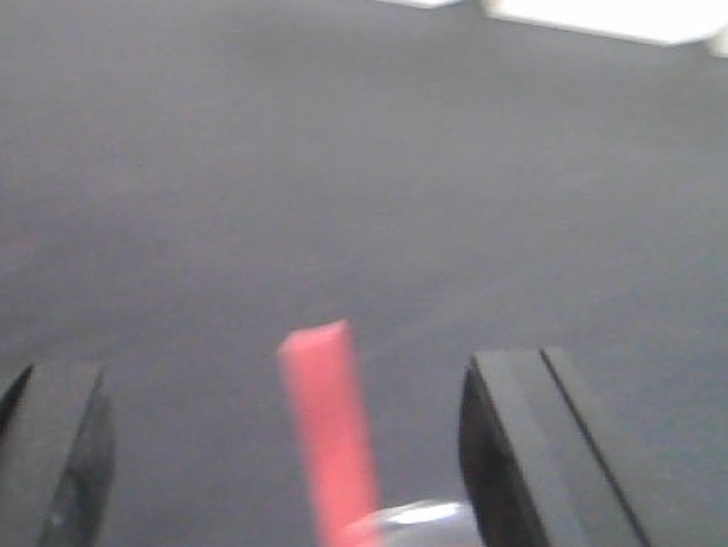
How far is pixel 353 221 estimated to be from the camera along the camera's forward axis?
0.35 m

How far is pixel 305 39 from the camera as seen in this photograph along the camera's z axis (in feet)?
1.36

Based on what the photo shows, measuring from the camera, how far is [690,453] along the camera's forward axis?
0.33 m

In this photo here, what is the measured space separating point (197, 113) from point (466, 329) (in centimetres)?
14.9

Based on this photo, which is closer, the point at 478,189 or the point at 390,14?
the point at 478,189

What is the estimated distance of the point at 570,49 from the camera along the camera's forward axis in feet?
1.59

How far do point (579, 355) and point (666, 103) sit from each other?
207 mm

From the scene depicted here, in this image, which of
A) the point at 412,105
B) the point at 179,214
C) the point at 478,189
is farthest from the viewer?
the point at 412,105

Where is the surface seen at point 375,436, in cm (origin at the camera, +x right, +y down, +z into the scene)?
(0.4, 5.5, 28.7)

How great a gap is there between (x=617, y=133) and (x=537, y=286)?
0.13 m

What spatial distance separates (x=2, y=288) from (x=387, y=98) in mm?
210

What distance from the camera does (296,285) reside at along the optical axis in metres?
0.32

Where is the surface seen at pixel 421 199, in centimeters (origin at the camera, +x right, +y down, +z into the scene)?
(2.5, -3.3, 36.9)

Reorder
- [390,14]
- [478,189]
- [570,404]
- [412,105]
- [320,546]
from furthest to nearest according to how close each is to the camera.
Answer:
[390,14]
[412,105]
[478,189]
[320,546]
[570,404]

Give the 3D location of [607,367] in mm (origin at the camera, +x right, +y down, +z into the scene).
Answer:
(95, 36, 341)

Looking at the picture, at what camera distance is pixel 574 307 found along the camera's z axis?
1.173 feet

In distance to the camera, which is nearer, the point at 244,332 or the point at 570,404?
the point at 570,404

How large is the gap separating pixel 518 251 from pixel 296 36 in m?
0.16

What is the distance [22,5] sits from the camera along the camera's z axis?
0.37 metres

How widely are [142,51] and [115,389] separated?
0.589 ft

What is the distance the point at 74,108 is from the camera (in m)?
0.34

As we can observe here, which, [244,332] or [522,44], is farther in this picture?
[522,44]

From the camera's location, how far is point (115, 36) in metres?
0.38
